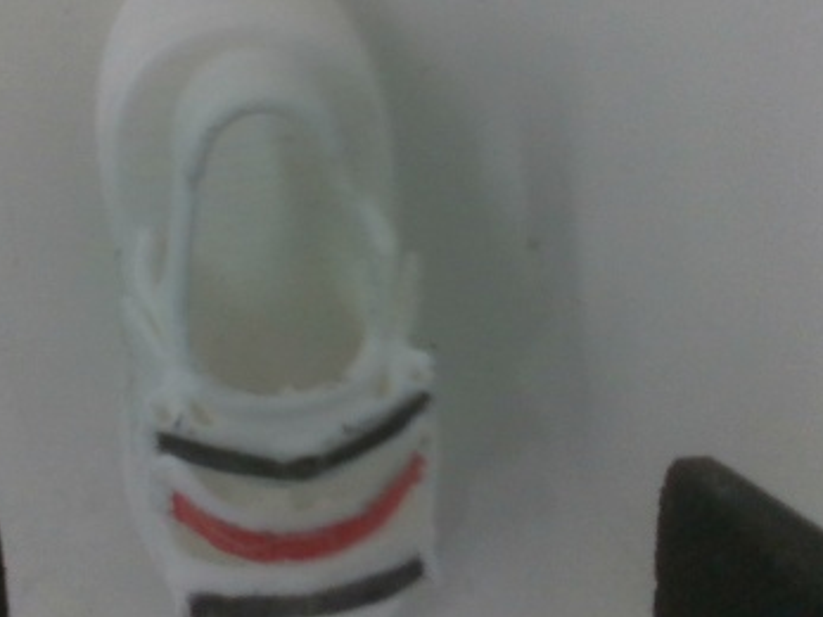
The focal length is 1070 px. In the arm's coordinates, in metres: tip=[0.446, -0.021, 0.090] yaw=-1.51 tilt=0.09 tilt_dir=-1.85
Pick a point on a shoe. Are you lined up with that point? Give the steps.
Shoe: at (281, 423)
Going straight down, the gripper lands at: (294, 282)
Error right in the image: about -0.004 m
Error up in the image: about -0.015 m
Image right, in the arm's axes = (cos(yaw), sin(yaw)) = (cos(-1.51), sin(-1.51)) = (0.061, -0.998)
Image up, in the arm's axes = (-sin(yaw), cos(yaw)) = (0.998, 0.061)
Move = error right * image right + error up * image up = -0.004 * (0.061, -0.998) + (-0.015) * (0.998, 0.061) = (-0.015, 0.003) m
Goal = tip + move = (0.446, -0.021) + (-0.015, 0.003) = (0.431, -0.018) m
Length of the move = sqrt((-0.015)^2 + 0.003^2) = 0.015 m
Lined up (within 0.02 m)? 0.015 < 0.02, so yes
